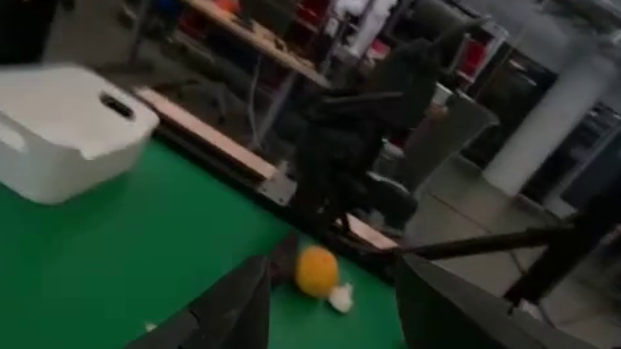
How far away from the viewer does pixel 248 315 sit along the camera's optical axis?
7.6 cm

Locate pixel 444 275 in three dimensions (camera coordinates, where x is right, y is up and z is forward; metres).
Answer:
(0.028, -0.021, 0.090)

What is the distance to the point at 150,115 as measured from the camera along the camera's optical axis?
58.7 cm

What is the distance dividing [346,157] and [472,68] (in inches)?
176.02

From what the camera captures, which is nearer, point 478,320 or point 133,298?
point 478,320

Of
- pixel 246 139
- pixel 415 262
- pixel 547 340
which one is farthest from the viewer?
pixel 246 139

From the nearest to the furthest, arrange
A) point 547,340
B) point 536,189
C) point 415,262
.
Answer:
point 547,340
point 415,262
point 536,189

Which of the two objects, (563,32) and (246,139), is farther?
(563,32)

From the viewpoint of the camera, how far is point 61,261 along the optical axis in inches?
15.60

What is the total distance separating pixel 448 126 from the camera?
2.06 m

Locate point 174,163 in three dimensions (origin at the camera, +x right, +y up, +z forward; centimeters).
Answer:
(-21.5, 1.7, 67.3)

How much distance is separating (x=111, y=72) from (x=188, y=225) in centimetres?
283.3

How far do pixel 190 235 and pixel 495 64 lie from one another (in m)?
4.93

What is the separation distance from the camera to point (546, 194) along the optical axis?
17.110 ft

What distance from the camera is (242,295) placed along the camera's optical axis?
7.8cm

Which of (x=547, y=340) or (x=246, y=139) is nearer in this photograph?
(x=547, y=340)

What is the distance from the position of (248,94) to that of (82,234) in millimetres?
3166

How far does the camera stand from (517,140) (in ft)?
16.64

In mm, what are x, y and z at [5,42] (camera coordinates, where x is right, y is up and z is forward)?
(-1505, 651, 2099)

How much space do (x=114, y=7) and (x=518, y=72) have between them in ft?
13.81

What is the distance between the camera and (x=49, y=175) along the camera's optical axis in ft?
1.40

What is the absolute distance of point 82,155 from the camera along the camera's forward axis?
444 mm

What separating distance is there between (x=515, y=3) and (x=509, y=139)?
146.7 cm
